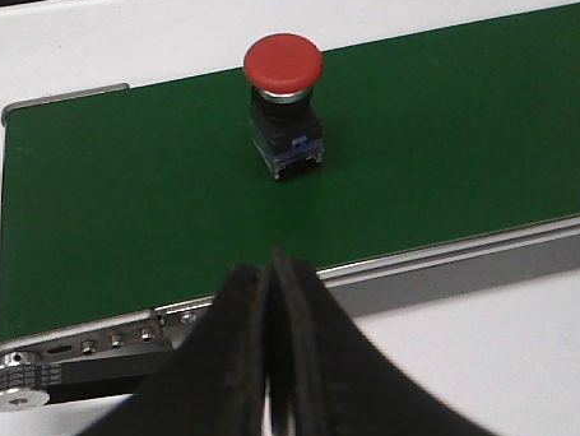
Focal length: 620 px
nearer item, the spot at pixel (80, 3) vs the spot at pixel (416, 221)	the spot at pixel (416, 221)
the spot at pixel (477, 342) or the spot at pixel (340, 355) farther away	the spot at pixel (477, 342)
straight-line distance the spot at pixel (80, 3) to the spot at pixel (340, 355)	517 mm
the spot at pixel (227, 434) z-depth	67 mm
